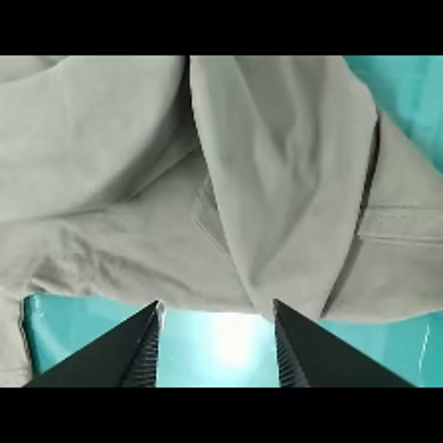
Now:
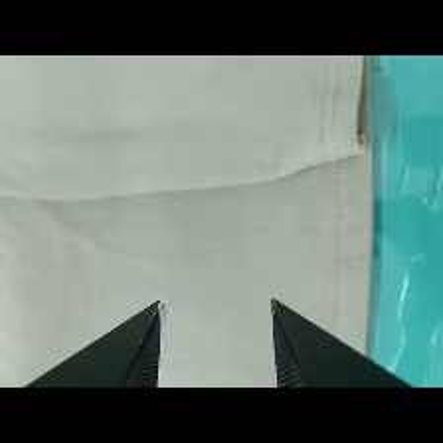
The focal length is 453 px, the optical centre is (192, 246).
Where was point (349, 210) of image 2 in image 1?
out of view
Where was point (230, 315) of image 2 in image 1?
hidden
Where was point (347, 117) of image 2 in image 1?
out of view
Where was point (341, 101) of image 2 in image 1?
out of view
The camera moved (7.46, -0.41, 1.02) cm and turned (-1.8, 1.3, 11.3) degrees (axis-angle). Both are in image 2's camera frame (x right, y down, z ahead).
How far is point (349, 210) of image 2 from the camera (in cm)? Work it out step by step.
Same point in image 1: out of view, so can't triangulate
Depth by eye ≈ 26.7 cm
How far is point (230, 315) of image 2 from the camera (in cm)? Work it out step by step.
Same point in image 1: hidden, so can't triangulate
Depth by eye ≈ 31.1 cm
